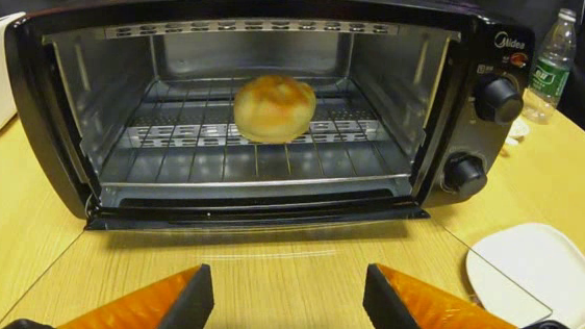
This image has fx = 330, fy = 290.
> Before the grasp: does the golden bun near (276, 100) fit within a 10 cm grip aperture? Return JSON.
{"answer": true}
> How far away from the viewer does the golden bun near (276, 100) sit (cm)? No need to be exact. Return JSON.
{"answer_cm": 25}
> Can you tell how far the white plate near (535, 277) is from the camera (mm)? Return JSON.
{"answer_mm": 199}
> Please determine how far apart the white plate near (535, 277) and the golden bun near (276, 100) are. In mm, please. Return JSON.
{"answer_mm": 270}
